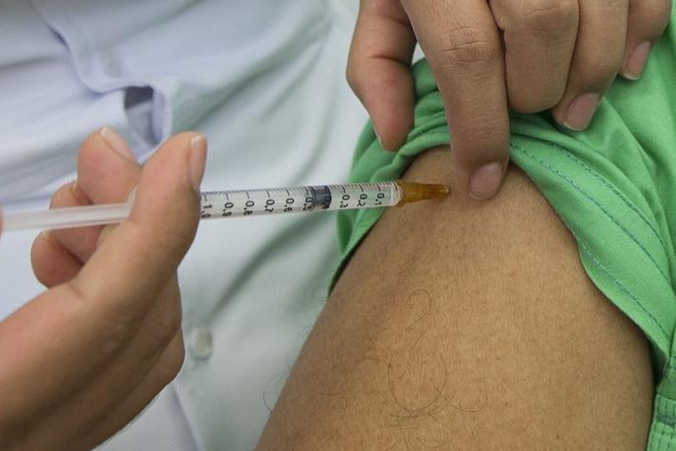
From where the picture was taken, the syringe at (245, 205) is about 34.3cm away.
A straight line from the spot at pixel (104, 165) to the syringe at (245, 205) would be 4.3cm long.
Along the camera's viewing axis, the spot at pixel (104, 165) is 32.5cm out.
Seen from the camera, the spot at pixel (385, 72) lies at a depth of 38.0cm.
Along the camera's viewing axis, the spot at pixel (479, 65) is 33.7cm out.
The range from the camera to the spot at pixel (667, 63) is 35.7cm.
